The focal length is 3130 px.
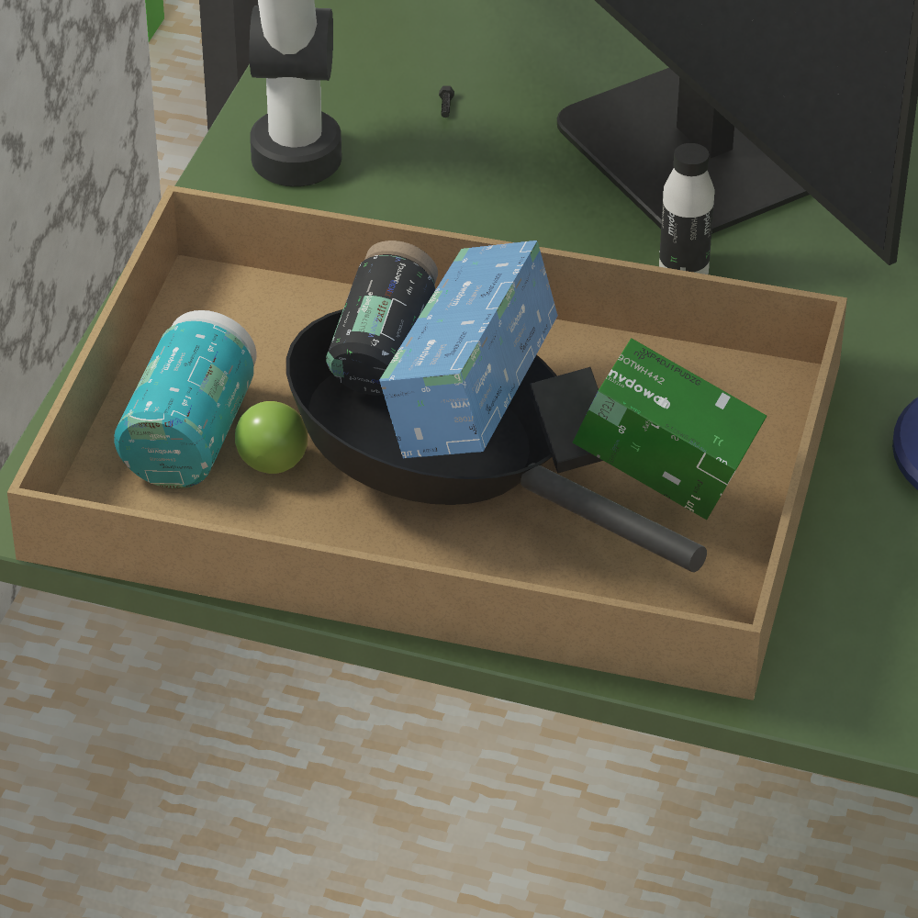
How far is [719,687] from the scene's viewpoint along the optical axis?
239.9 cm

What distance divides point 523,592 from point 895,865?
3.675 ft

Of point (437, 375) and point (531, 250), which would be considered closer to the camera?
point (437, 375)

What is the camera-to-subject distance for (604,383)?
2437mm

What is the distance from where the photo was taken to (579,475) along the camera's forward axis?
2575 mm

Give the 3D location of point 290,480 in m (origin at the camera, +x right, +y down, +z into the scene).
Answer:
(-0.138, 0.018, 2.571)

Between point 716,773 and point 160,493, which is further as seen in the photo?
point 716,773

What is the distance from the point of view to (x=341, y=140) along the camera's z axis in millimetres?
2863

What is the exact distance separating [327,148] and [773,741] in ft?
2.531

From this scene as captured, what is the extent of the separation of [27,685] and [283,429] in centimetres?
111.0

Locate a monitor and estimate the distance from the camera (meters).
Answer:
(766, 107), 2.733 meters

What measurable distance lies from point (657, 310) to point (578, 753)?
0.920 m

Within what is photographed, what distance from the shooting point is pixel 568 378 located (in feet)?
8.309

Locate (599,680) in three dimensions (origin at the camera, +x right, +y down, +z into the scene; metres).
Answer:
(0.109, 0.171, 2.414)

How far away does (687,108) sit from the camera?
2.876 meters

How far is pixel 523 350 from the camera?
8.340 feet

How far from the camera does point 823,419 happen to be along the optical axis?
261.0 centimetres

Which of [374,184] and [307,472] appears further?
[374,184]
